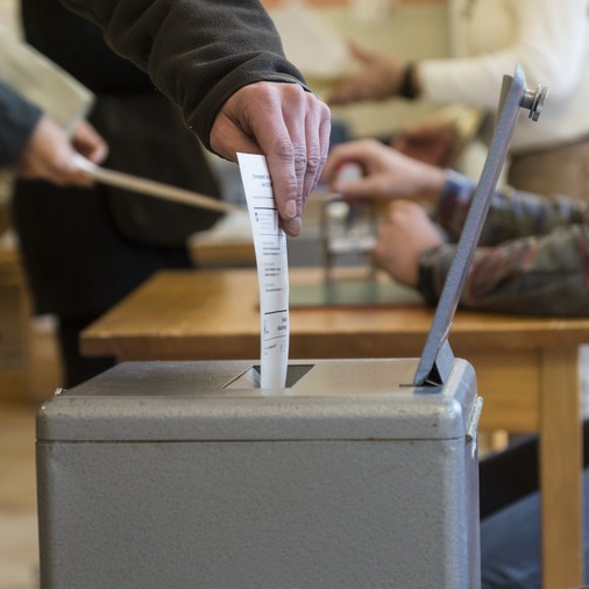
**If you measured the metal bracket at column 473, row 226 with a tape, what would you get along its longest side? No need to be exact.**
Around 0.3 m

